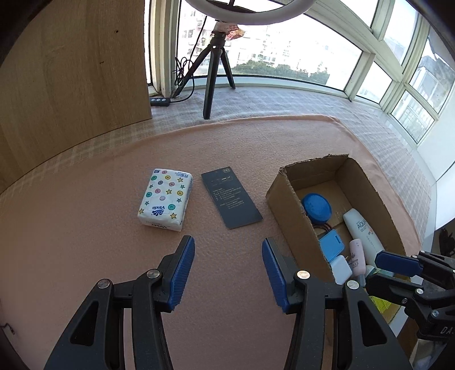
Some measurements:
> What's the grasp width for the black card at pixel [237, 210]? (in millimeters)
48 mm.
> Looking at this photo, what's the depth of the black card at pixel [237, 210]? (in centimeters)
23.7 cm.
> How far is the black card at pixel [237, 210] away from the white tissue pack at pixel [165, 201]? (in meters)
0.097 m.
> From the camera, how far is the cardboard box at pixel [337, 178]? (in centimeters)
28.4 cm.
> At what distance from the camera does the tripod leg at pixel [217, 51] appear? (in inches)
10.8 in.
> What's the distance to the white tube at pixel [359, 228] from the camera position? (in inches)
8.6 in.
